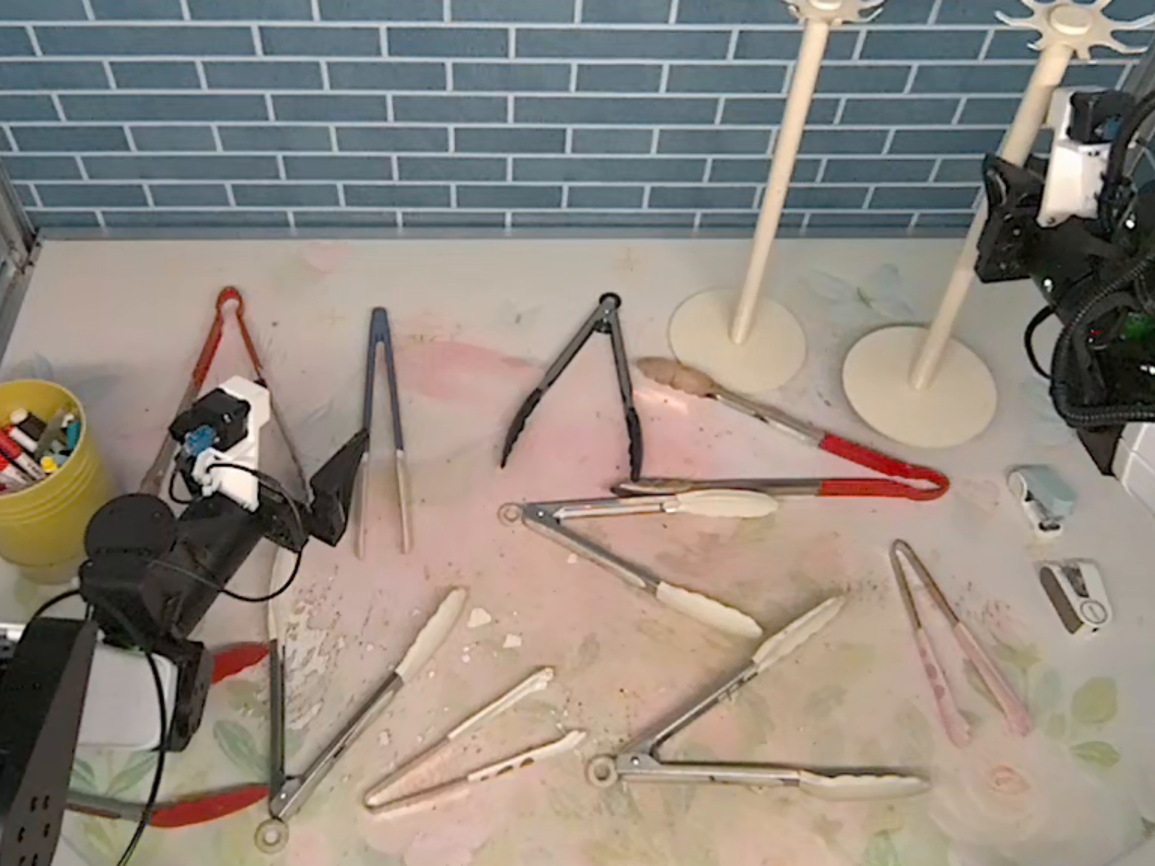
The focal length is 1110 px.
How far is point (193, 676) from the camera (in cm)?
72.2
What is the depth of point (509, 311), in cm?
116.7
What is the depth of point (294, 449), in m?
1.05
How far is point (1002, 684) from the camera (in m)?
0.89
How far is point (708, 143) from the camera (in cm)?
117.3
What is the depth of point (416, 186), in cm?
122.4
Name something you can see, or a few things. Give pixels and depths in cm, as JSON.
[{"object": "black tipped steel tongs", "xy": [604, 317], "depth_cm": 115.5}, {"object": "steel tongs cream tips", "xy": [702, 609], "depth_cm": 92.4}, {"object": "steel tongs white tips", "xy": [273, 838], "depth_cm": 83.0}, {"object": "steel tongs cream ends", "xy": [645, 761], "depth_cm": 84.9}, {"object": "small white tongs", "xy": [386, 792], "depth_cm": 85.1}]
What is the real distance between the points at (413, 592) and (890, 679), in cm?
40.5
